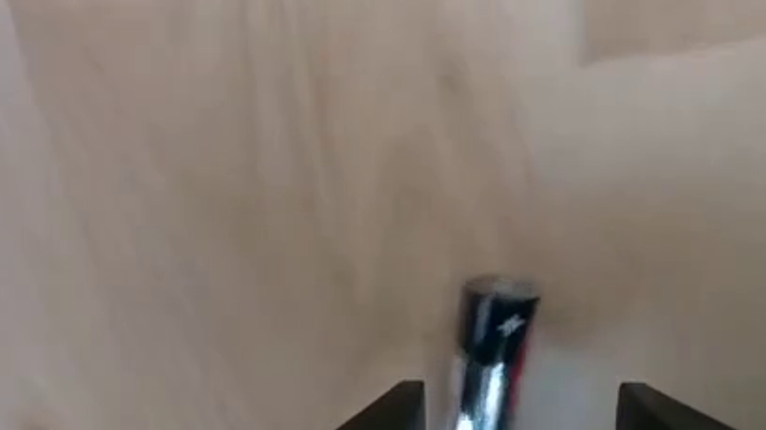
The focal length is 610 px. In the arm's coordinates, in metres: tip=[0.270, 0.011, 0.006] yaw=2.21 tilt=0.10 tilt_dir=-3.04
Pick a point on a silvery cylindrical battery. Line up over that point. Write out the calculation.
Silvery cylindrical battery: at (483, 408)
Going straight down, the gripper lands at: (521, 379)
Error right in the picture: about -0.007 m
Error up in the picture: about -0.006 m
Picture right, in the arm's axes = (cos(yaw), sin(yaw)) = (cos(2.21), sin(2.21)) = (-0.597, 0.803)
Picture up, in the arm's axes = (-sin(yaw), cos(yaw)) = (-0.803, -0.597)
Move = error right * picture right + error up * picture up = -0.007 * (-0.597, 0.803) + (-0.006) * (-0.803, -0.597) = (0.009, -0.002) m
Target = tip + move = (0.270, 0.011) + (0.009, -0.002) = (0.279, 0.009) m
Distance to move = sqrt(0.009^2 + (-0.002)^2) = 0.009 m
Lined up before the move (within 0.02 m)? 0.009 < 0.02, so yes
